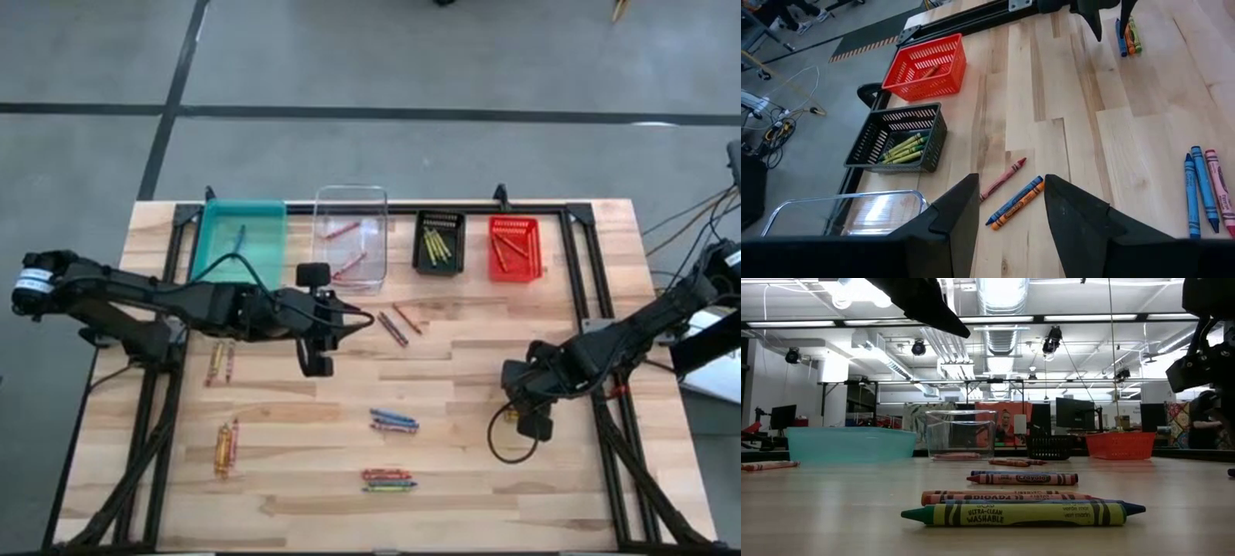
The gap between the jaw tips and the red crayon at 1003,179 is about 0.232 m.
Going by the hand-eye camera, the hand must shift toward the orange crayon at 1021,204 down.
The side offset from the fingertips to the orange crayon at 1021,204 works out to 0.029 m to the right.
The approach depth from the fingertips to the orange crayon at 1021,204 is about 0.169 m.
